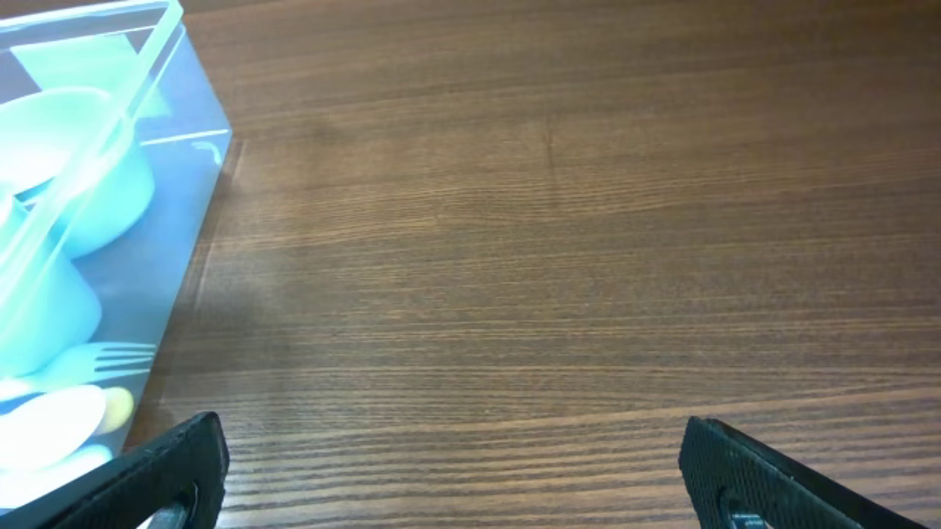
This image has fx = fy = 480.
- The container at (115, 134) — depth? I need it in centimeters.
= 23.1
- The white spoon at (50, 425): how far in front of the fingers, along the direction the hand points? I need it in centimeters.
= 8.6
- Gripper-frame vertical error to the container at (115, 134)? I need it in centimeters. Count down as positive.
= -3.2
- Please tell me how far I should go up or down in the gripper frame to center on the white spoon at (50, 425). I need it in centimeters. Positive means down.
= 8.1
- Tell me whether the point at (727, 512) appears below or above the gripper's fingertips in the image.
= below
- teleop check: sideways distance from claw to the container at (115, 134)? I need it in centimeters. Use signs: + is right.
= -17.3
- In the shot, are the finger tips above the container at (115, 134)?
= no
